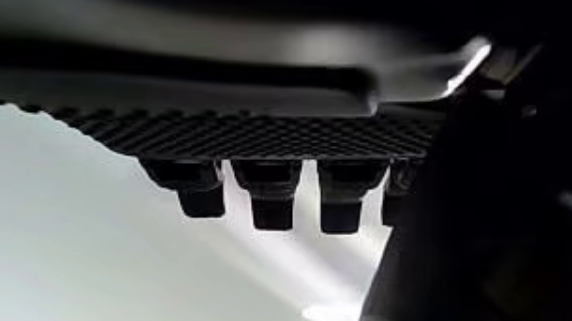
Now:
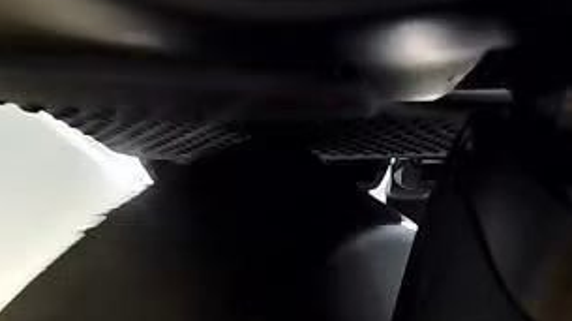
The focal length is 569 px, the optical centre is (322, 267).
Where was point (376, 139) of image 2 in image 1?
on the gripper
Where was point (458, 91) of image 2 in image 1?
on the gripper
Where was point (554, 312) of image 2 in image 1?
on the gripper
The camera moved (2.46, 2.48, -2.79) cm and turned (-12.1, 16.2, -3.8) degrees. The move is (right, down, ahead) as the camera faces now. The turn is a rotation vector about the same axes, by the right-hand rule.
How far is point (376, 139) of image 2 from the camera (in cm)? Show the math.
Same point in image 1: it moves with the camera, so can't triangulate
Estimated depth: about 8.0 cm
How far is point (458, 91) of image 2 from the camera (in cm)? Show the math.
Same point in image 1: it moves with the camera, so can't triangulate
Estimated depth: about 6.6 cm
